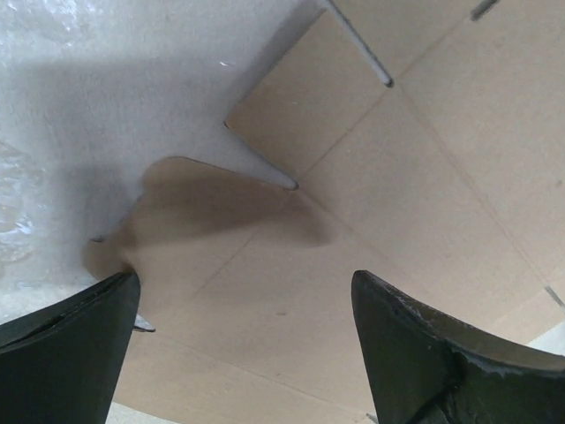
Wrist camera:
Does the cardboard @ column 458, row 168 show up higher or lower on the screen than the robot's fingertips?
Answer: higher
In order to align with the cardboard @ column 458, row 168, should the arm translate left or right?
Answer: right
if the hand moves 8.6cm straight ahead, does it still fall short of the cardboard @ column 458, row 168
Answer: no
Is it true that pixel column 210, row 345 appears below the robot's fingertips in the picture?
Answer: yes
